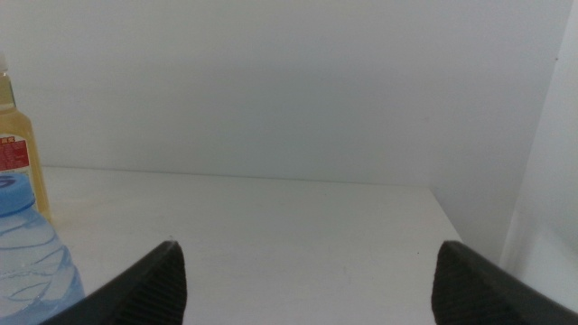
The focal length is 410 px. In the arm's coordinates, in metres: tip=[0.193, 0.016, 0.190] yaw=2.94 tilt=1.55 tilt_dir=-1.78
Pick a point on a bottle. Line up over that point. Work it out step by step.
Bottle: pixel (41, 283)
Where the gripper would land: below the picture
Error right in the picture: about -0.141 m
Error up in the picture: about 0.093 m
Picture right, in the arm's axes = (cos(yaw), sin(yaw)) = (cos(2.94), sin(2.94)) = (-0.980, 0.200)
Picture up, in the arm's axes = (-sin(yaw), cos(yaw)) = (-0.200, -0.980)
Move = error right * picture right + error up * picture up = -0.141 * (-0.980, 0.200) + 0.093 * (-0.200, -0.980) = (0.120, -0.119) m
Goal = tip + move = (0.193, 0.016) + (0.120, -0.119) = (0.313, -0.103) m
Distance to move = sqrt(0.120^2 + (-0.119)^2) = 0.169 m
Lined up to begin with (within 0.02 m)? 0.169 >= 0.02, so no
